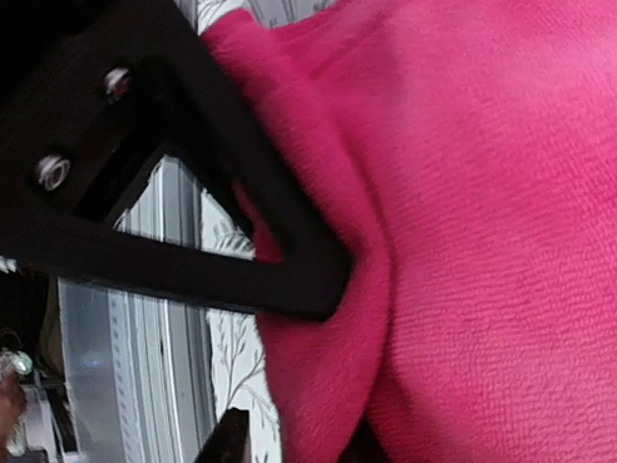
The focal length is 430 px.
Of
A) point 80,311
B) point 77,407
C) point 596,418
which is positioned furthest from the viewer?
point 77,407

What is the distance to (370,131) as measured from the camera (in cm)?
8.6

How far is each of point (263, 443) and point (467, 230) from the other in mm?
110

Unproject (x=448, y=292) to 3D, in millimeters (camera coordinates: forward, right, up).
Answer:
(73, 25, -11)

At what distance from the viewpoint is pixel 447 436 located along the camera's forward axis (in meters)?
0.068

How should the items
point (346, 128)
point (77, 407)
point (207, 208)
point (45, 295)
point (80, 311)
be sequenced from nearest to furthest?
1. point (346, 128)
2. point (207, 208)
3. point (80, 311)
4. point (77, 407)
5. point (45, 295)

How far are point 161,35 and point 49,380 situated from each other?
1.006 m

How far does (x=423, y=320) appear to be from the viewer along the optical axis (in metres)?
0.075

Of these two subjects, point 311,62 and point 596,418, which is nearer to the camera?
point 596,418

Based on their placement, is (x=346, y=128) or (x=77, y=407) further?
(x=77, y=407)

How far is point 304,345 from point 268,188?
0.033 m

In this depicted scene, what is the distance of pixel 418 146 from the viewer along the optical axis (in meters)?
0.077

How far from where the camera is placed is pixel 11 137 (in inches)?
2.34

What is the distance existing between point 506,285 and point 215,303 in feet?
0.167

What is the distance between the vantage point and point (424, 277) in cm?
7.7

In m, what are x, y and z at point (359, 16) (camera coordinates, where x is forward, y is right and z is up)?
(0.092, 0.013, 0.051)

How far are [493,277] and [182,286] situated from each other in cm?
5.3

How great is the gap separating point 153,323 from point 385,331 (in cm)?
17.8

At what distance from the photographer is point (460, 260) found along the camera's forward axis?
7.1 cm

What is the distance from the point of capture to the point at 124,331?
0.264 metres

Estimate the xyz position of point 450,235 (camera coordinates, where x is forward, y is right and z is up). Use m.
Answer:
(0.073, 0.025, -0.001)

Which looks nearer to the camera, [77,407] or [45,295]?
[77,407]

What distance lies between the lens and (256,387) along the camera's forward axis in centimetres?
14.2
